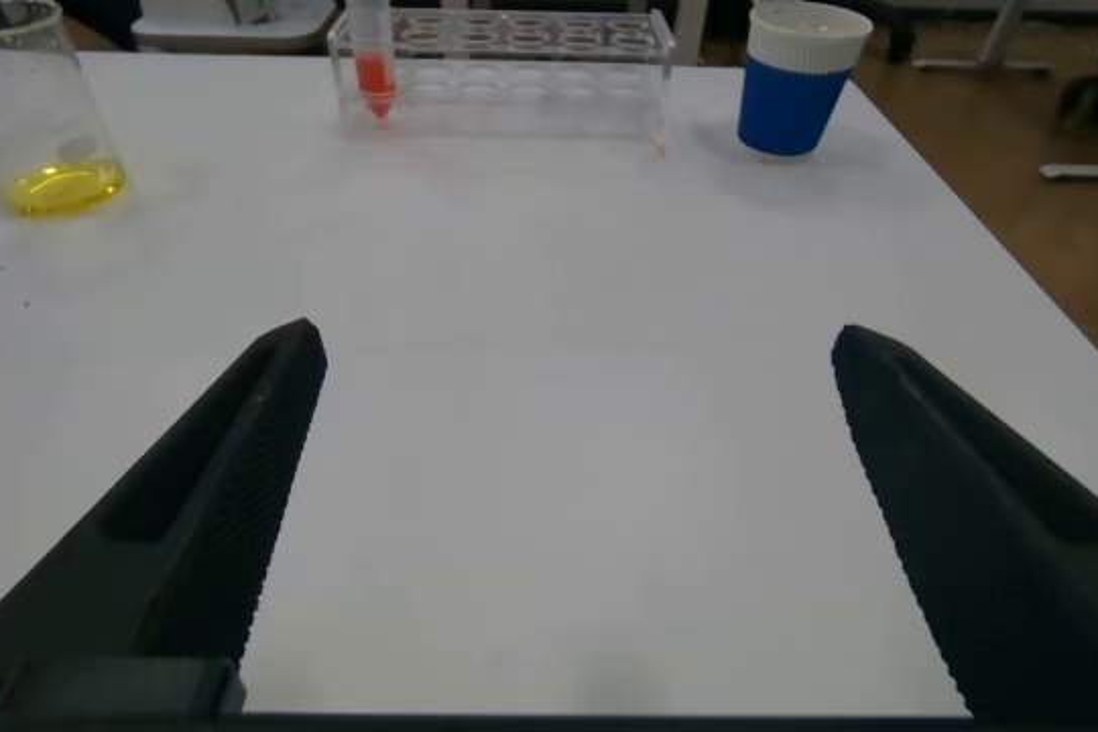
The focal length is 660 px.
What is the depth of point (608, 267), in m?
0.39
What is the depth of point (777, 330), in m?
0.35
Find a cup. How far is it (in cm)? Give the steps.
Location: (808, 37)
Edge pixels: (744, 73), (845, 85)
Apparent size = √((845 − 744)² + (85 − 73)²) = 102 px
Actual size ≈ 6.7 cm
Distance = focal length × actual size / apparent size = 660 × 6.7 / 102 = 43.4 cm
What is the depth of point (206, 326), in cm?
34.2
